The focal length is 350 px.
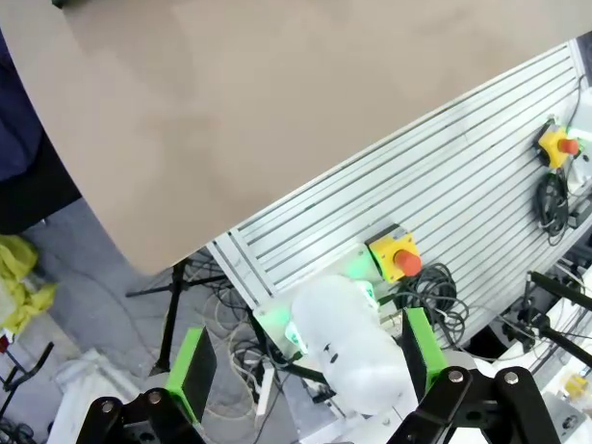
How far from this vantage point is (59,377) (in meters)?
1.340

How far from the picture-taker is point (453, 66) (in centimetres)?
44.1

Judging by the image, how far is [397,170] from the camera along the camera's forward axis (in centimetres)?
62.1

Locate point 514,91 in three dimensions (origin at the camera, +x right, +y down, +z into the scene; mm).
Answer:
(485, -293, 634)

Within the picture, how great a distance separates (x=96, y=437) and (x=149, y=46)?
39.7 cm

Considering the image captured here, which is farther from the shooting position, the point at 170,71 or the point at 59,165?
the point at 59,165

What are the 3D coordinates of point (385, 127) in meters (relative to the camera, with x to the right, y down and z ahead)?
(0.118, -0.126, 0.443)

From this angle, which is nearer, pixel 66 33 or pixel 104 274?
pixel 66 33

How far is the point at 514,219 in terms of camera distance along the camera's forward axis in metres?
0.729

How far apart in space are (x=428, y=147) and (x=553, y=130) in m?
0.358

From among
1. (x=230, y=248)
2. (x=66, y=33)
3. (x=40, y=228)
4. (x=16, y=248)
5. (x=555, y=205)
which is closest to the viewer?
(x=66, y=33)

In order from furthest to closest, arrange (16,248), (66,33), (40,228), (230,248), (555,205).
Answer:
(40,228) > (16,248) > (555,205) > (230,248) > (66,33)

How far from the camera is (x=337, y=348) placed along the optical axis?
18.46 inches

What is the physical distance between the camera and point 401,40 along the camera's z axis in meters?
0.413

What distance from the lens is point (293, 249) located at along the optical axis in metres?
0.615

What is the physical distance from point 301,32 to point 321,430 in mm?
847

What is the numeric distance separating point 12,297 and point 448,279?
149.5 cm

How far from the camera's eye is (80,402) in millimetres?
1223

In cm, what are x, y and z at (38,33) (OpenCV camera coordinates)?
(-32.0, -23.5, 29.9)

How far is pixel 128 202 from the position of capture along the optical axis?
39.2cm

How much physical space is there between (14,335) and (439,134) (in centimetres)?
174.6

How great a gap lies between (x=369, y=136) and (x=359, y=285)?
0.289m
